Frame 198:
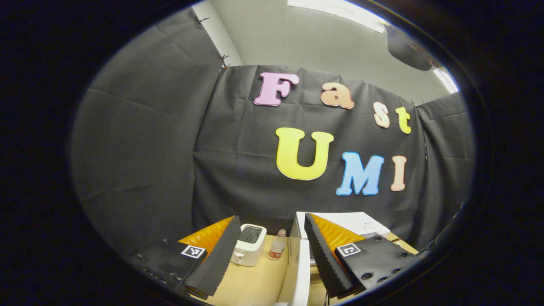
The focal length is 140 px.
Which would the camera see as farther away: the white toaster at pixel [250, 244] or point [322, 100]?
point [322, 100]
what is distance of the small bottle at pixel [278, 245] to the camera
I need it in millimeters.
481
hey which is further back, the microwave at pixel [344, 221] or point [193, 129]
point [193, 129]
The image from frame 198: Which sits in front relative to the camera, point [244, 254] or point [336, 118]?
point [244, 254]
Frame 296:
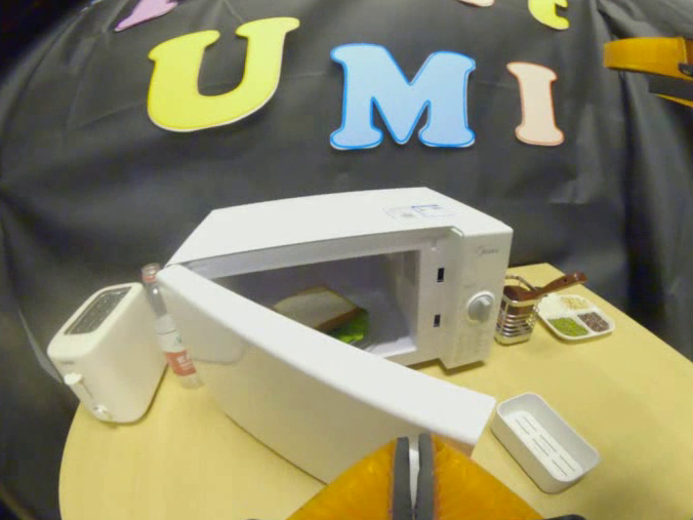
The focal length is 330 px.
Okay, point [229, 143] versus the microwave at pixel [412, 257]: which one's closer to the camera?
microwave at pixel [412, 257]
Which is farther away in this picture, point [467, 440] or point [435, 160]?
point [435, 160]
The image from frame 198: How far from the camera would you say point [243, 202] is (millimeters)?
751
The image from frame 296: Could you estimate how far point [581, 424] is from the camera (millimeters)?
330
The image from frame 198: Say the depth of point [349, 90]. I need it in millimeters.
812
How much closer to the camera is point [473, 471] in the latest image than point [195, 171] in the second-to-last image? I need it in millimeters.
672
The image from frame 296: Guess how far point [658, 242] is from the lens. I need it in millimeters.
647
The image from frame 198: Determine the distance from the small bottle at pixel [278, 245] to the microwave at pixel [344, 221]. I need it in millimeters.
343
